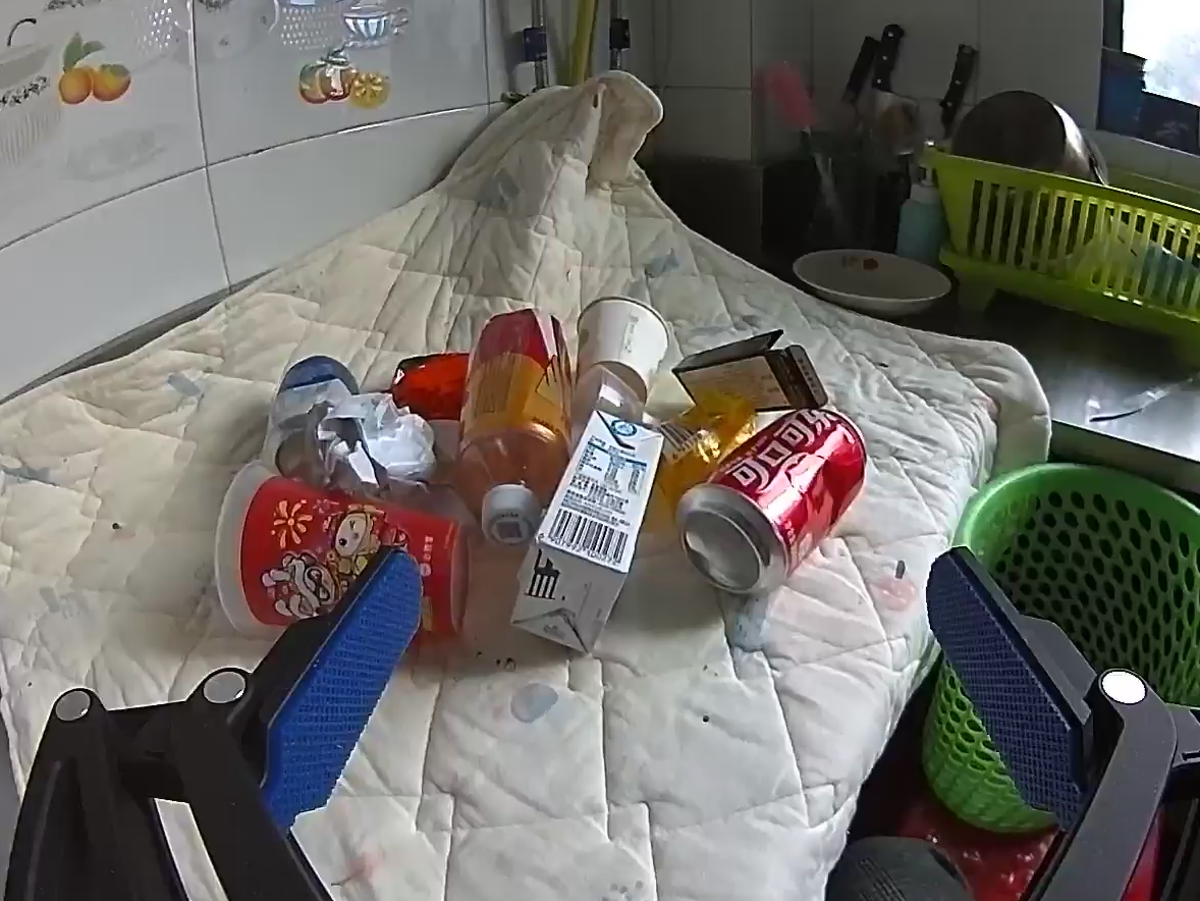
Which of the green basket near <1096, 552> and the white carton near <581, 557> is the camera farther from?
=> the green basket
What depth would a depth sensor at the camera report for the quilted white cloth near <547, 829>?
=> around 194 mm
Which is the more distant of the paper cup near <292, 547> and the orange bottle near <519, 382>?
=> the orange bottle
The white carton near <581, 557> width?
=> around 41 mm
